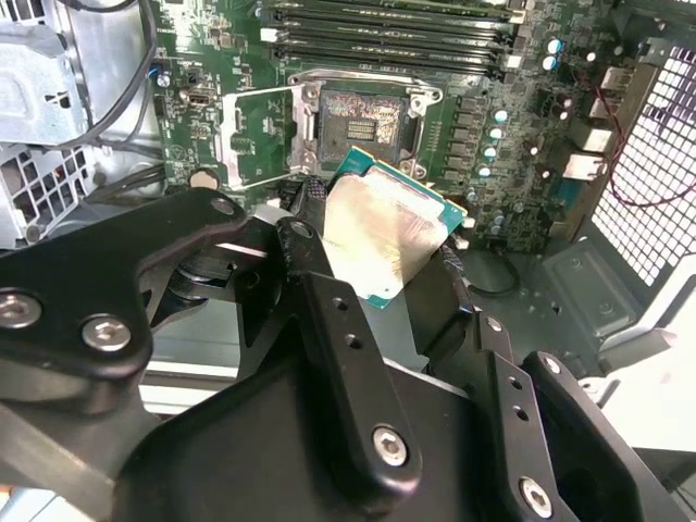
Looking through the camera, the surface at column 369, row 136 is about 302 mm away.
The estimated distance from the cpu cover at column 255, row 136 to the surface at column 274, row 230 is 212 mm.
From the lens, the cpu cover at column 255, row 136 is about 306 mm away.
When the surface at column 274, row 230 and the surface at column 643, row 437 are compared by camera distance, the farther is the surface at column 643, row 437.
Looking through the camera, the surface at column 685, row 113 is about 221 mm away.
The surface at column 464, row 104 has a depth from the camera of 284 mm.
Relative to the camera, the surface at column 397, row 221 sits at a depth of 136 mm.
